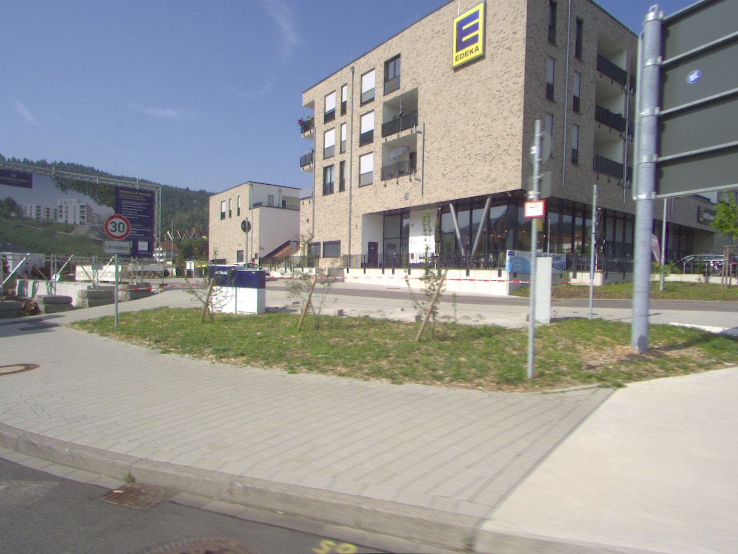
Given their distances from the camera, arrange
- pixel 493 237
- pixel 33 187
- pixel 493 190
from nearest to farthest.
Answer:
pixel 33 187 < pixel 493 190 < pixel 493 237

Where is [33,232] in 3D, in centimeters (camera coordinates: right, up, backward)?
(-1327, 168, -1833)

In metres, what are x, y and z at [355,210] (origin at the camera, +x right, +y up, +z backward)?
(-1.08, 5.20, -37.16)

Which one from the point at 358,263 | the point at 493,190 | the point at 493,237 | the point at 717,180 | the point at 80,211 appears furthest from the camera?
the point at 358,263

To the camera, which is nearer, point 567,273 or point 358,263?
point 567,273

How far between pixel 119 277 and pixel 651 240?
2867 cm

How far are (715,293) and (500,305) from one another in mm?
11691

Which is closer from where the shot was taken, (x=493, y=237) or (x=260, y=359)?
(x=260, y=359)

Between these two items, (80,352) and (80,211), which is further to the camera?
(80,211)

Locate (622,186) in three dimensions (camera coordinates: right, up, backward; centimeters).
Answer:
(1778, 609, -3132)

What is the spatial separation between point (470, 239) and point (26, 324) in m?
23.7

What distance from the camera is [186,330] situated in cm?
1013

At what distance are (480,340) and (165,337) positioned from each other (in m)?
6.06

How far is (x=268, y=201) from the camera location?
56.6m

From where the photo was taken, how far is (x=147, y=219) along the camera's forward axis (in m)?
21.5

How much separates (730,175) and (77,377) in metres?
9.77

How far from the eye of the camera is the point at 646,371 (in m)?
6.50

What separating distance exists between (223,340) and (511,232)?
22412 mm

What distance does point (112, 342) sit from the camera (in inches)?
358

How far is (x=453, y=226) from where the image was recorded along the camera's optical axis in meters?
32.7

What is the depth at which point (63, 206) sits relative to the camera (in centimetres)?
1911

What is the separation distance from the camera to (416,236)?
34100 mm

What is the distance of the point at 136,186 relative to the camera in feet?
69.2
